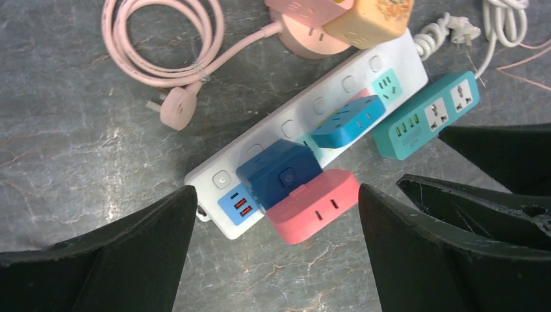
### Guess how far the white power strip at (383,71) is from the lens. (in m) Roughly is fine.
0.32 meters

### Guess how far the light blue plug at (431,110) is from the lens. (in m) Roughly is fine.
0.35 meters

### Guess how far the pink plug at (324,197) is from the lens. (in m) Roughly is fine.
0.18 meters

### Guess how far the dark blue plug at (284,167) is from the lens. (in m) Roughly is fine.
0.22 meters

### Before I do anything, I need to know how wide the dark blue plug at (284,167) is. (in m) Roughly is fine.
0.06 meters

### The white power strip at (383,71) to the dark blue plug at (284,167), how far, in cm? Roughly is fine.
18 centimeters

